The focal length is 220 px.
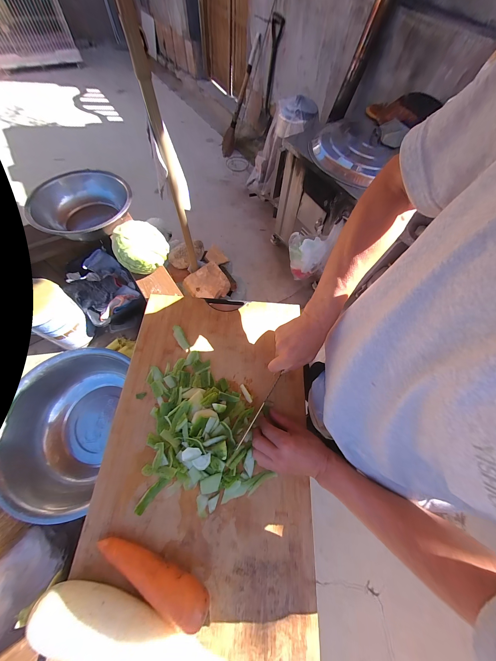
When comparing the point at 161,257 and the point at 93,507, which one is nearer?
the point at 93,507

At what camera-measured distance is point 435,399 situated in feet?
0.62

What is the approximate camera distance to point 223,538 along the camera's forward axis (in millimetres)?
347

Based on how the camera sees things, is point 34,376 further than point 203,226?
No

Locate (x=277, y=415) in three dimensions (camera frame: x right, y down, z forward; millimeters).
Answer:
(55, 157, 412)

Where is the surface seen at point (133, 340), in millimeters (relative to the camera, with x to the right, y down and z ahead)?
(-354, 32, 692)

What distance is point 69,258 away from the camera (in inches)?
27.40

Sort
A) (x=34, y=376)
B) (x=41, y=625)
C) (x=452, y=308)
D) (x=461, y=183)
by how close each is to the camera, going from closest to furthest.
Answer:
(x=452, y=308) → (x=461, y=183) → (x=41, y=625) → (x=34, y=376)

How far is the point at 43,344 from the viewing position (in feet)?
2.19

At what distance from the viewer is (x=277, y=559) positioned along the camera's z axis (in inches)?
13.33

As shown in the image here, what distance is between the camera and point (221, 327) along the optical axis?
19.77 inches

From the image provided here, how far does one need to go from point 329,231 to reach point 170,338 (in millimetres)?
1097

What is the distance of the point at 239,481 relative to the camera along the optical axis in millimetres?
374

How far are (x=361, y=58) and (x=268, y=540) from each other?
2.28 m

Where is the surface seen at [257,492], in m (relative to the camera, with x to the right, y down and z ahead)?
(0.016, 0.271, 0.373)

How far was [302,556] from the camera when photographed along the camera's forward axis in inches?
13.42

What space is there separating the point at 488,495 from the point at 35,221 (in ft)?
2.90

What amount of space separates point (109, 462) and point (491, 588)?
0.51 metres

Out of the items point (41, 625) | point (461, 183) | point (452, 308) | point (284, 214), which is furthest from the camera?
point (284, 214)

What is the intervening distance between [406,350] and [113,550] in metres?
0.47

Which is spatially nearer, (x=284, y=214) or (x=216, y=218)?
(x=284, y=214)

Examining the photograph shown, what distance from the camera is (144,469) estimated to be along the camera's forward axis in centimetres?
37.8

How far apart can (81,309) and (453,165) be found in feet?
2.59
